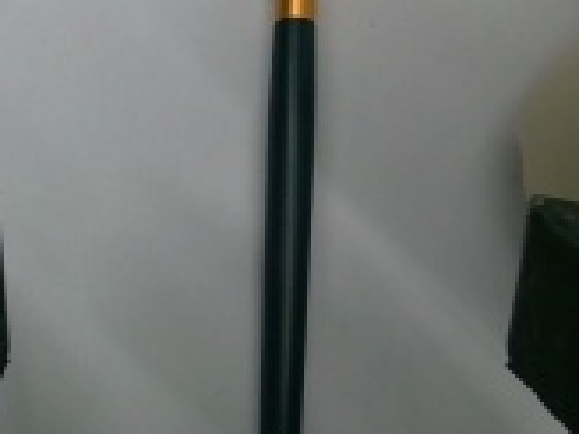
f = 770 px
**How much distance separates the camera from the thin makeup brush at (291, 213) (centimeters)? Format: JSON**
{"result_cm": 13.0}

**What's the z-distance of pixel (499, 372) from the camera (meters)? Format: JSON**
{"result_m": 0.134}

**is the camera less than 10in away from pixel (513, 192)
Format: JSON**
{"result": true}

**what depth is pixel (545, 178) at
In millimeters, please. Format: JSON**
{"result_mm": 128}

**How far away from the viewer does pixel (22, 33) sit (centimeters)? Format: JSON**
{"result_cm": 13.3}

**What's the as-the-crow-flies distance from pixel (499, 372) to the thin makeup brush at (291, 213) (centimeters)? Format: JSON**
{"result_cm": 4.4}

